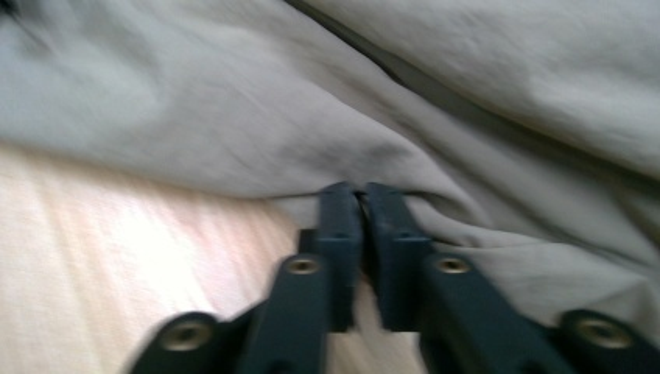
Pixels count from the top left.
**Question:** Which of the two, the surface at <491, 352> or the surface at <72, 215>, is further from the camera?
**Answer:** the surface at <72, 215>

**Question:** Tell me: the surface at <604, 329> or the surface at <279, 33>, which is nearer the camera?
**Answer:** the surface at <604, 329>

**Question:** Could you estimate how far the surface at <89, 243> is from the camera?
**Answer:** approximately 4.3 inches

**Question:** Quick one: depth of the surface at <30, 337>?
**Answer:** approximately 3.8 inches

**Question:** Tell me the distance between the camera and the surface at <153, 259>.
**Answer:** approximately 3.7 inches

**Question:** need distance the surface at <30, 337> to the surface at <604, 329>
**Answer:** approximately 5.5 inches

